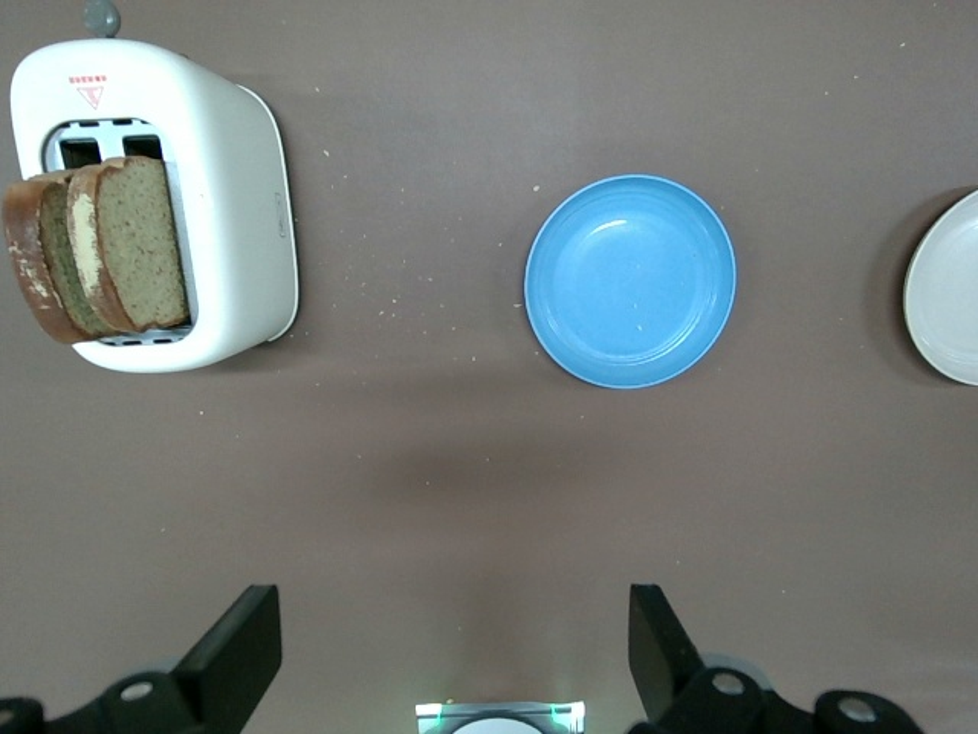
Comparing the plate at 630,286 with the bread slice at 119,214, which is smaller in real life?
The bread slice
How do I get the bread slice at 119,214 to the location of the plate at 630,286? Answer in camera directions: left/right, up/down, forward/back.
Right by 36 cm, down by 1 cm, forward by 22 cm
